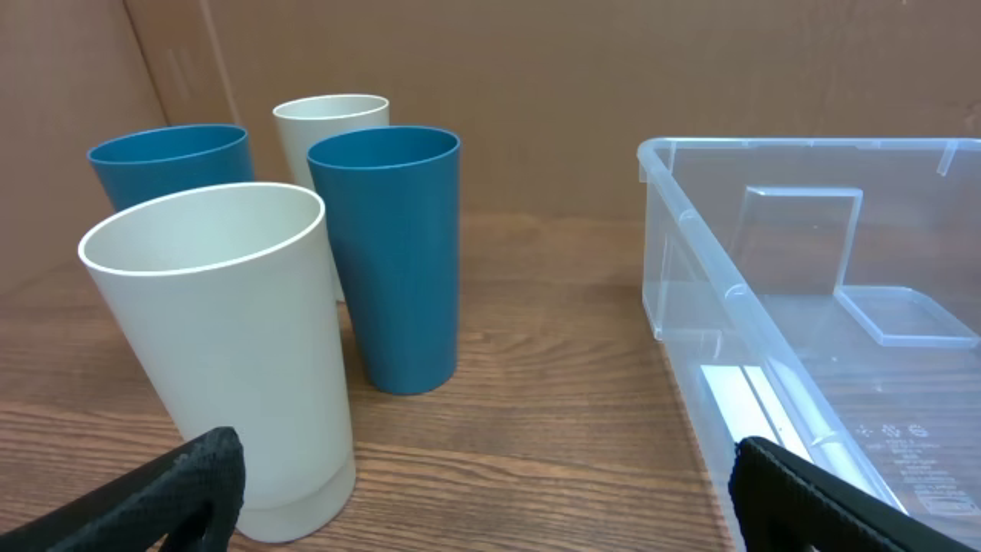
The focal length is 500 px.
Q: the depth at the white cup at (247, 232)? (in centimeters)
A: 24.4 cm
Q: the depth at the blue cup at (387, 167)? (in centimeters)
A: 25.5 cm
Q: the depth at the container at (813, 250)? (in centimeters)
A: 41.6 cm
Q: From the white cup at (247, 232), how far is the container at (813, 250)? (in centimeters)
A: 42.6 cm
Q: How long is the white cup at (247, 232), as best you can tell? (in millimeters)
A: 174 mm
